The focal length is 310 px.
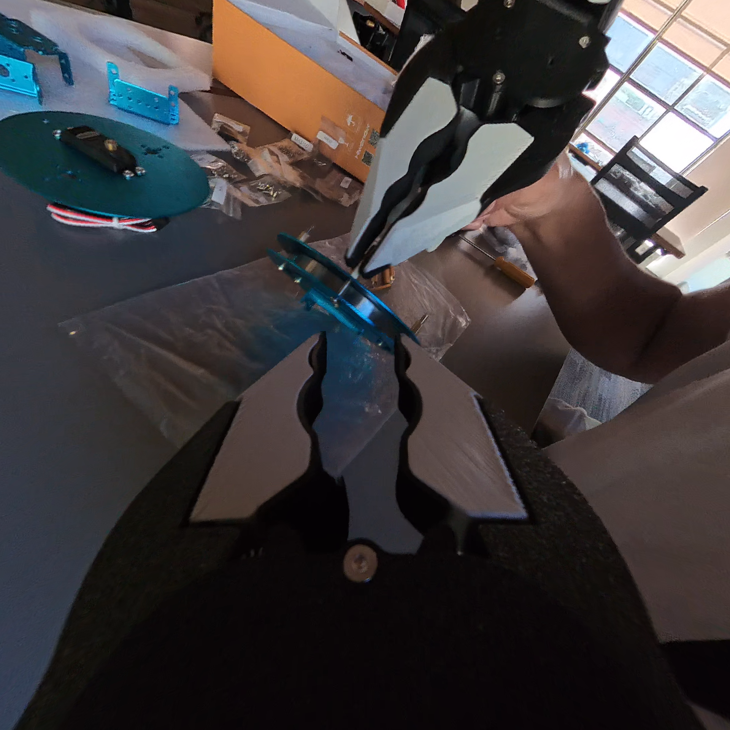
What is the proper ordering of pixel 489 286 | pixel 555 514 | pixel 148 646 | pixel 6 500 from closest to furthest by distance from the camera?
pixel 148 646, pixel 555 514, pixel 6 500, pixel 489 286

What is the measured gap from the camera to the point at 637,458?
0.723 ft

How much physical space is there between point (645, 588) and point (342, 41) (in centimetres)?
91.1

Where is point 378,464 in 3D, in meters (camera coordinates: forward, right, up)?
(0.209, 0.009, -0.068)

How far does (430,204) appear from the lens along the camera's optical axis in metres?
0.148

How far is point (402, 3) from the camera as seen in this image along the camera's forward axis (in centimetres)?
278.6

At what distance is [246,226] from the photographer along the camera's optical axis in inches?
11.37

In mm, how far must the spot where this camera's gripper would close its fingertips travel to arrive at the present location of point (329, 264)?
40

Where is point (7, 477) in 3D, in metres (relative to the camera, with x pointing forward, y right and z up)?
(0.132, -0.154, -0.048)

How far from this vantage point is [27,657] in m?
0.109

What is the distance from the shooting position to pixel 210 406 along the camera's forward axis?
0.184 metres

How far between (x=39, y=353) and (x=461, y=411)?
0.214 meters

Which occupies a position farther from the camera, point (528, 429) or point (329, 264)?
point (528, 429)

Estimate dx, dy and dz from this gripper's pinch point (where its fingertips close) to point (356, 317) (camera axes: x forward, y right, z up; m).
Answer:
(0.011, -0.005, 0.011)

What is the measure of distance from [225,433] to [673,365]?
0.391 meters

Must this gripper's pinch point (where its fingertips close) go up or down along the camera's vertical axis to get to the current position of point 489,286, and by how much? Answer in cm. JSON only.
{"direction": "up", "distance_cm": 9.8}

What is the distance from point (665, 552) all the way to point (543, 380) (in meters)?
0.207

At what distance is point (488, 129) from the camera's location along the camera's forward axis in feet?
0.492

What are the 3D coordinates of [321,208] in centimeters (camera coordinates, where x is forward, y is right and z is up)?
(36.3, -5.2, 18.5)

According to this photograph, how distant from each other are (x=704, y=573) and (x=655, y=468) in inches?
2.51

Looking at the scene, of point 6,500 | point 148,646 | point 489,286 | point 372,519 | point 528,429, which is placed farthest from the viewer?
point 489,286

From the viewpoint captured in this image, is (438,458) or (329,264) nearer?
(438,458)

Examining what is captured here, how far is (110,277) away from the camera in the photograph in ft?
0.667

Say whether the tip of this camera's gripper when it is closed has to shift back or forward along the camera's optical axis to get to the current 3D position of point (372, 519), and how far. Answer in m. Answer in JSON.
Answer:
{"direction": "forward", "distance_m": 0.034}

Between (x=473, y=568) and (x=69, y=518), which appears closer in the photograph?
(x=473, y=568)

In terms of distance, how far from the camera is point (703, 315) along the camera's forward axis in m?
0.275

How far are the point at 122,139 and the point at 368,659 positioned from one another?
0.343 meters
